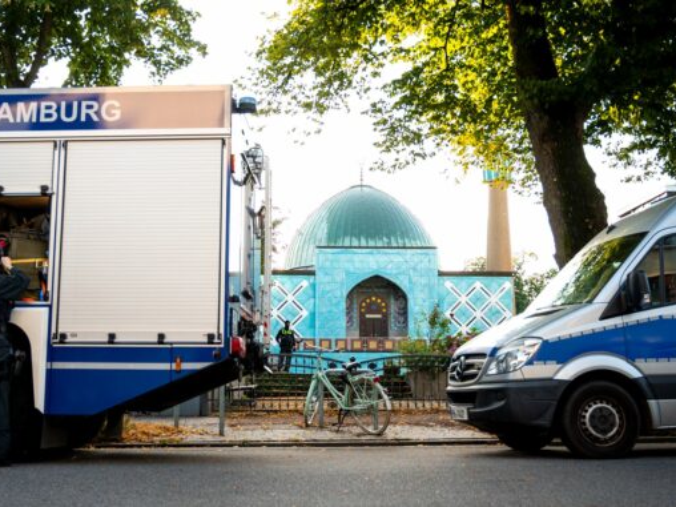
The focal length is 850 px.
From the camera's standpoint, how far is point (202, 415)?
48.3 ft

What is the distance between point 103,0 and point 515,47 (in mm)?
8009

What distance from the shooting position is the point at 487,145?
20.0m

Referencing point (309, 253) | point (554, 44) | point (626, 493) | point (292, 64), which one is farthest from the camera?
point (309, 253)

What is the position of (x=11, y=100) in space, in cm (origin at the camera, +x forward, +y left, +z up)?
(848, 330, 155)

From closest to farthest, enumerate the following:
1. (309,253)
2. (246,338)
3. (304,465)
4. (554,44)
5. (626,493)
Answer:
(626,493)
(304,465)
(246,338)
(554,44)
(309,253)

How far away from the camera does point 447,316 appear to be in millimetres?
37052

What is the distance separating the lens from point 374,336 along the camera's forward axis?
39922mm

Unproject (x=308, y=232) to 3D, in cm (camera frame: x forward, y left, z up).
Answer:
(4582, 162, 115)

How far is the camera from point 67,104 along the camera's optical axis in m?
8.42

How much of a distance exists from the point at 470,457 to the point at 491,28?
35.4 feet

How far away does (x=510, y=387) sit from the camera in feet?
26.5

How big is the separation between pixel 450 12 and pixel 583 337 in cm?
1037

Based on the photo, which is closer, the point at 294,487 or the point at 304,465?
the point at 294,487

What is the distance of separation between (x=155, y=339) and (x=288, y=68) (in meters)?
10.7

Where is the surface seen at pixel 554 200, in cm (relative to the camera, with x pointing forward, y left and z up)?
(1218, -307, 76)

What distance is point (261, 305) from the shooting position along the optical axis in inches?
392

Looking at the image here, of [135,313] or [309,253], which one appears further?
[309,253]

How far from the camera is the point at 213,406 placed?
15.4 m

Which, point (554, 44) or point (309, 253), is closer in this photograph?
point (554, 44)

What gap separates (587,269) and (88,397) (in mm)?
5225

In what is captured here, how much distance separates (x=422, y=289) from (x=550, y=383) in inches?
1193

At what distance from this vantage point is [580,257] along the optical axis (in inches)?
374
